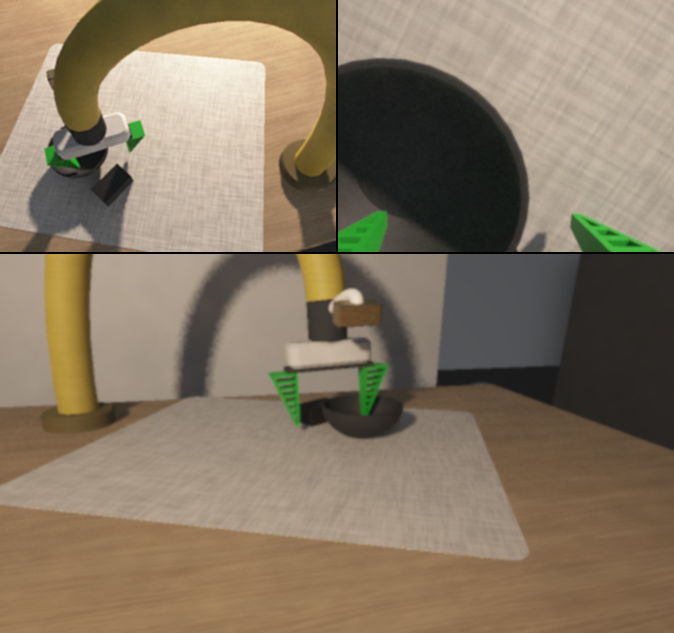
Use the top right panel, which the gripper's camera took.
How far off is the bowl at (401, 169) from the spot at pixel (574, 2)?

0.112 m

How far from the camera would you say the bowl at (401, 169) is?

0.138 m

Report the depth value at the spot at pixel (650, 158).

0.157 m

